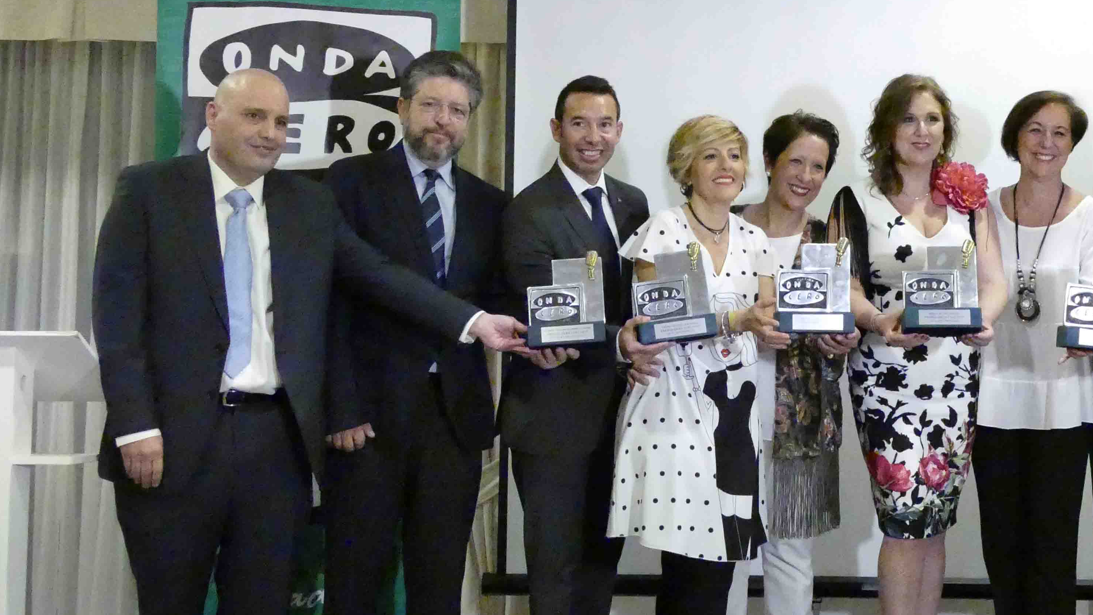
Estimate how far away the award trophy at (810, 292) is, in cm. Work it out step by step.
Edges: (815, 242), (815, 334)
Actual span ≈ 22.4 cm
Span in pixels = 334 − 242 = 92 px
Focal length ≈ 1450 px
Distance from the camera = focal length × actual span / span in pixels = 1450 × 22.4 / 92 = 353.0 cm
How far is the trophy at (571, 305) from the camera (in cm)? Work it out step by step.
Edges: (568, 258), (568, 346)
Actual span ≈ 20.9 cm
Span in pixels = 346 − 258 = 88 px
Distance from the camera = focal length × actual span / span in pixels = 1450 × 20.9 / 88 = 344.4 cm
